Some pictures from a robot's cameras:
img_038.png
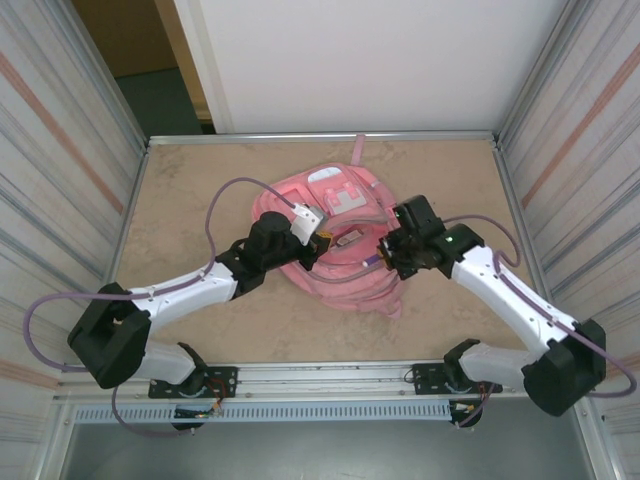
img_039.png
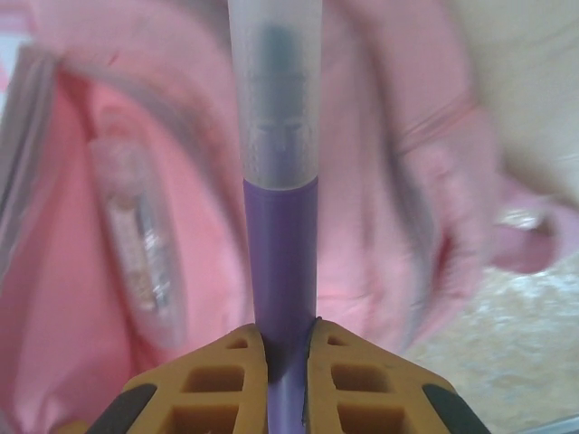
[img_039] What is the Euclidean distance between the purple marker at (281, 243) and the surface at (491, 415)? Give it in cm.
29.0

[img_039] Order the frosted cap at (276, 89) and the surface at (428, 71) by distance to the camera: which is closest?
frosted cap at (276, 89)

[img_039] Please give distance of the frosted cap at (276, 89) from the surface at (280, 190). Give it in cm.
1.7

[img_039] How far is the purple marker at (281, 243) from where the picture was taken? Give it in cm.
6.7

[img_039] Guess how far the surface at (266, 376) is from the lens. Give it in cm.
6.7

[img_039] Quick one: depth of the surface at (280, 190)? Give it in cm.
6.3

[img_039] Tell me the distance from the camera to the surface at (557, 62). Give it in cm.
15.0

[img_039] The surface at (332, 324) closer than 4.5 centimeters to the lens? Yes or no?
no

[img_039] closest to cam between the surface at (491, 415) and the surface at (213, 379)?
surface at (213, 379)

